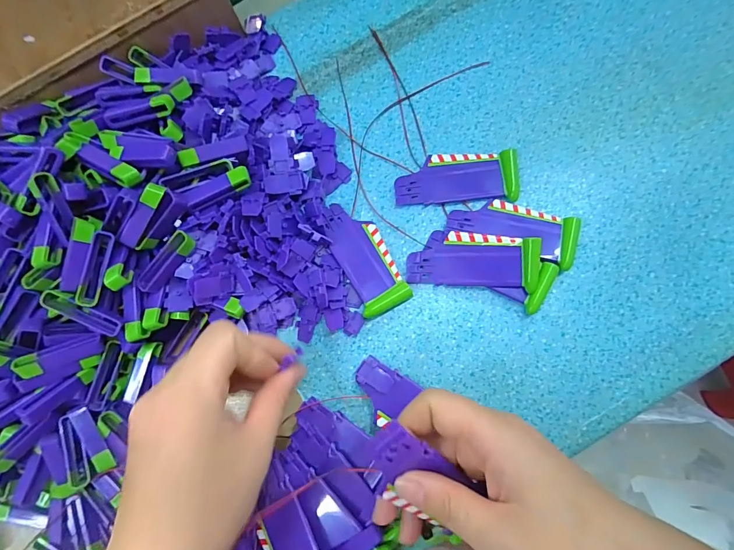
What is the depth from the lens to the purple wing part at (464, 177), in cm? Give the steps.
Edge pixels: (394, 183), (519, 178)
Actual size across the view: about 9.3 cm
Size in the image = sqrt((519 - 394)^2 + (183 - 178)^2) = 125 px
Focal length: about 390 px
Distance = focal length * actual size / size in the image = 390 * 9.3 / 125 = 29.0 cm
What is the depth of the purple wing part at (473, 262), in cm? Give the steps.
Edge pixels: (407, 257), (540, 268)
Actual size across the view: about 9.5 cm
Size in the image = sqrt((540 - 407)^2 + (268 - 257)^2) = 133 px
Distance = focal length * actual size / size in the image = 390 * 9.5 / 133 = 27.9 cm
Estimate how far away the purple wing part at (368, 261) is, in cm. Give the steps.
Edge pixels: (335, 204), (389, 311)
Actual size across the view: about 8.8 cm
Size in the image = sqrt((389 - 335)^2 + (311 - 204)^2) = 120 px
Distance = focal length * actual size / size in the image = 390 * 8.8 / 120 = 28.6 cm
